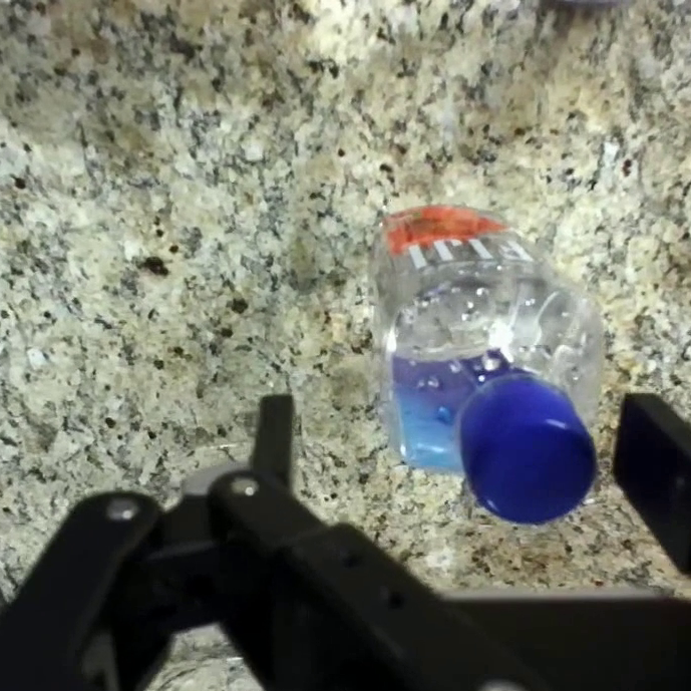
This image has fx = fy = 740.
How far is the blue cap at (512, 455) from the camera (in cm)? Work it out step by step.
True size ≈ 2.9 cm
Endpoints: (467, 482), (578, 418)
Size in the image = √((578 − 467)² + (482 − 418)²) = 128 px
Depth = focal length × true size ÷ size in the image = 740 × 2.9 ÷ 128 = 16.8 cm
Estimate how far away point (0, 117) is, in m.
0.315
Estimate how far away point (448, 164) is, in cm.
31.9
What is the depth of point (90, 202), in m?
0.327
